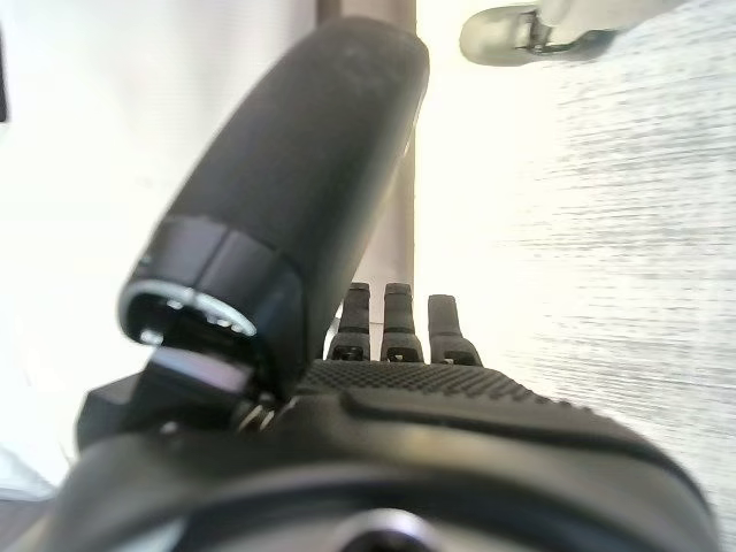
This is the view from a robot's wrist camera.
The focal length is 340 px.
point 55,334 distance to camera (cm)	43.5
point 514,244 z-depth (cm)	54.9
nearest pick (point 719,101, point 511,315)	point 719,101
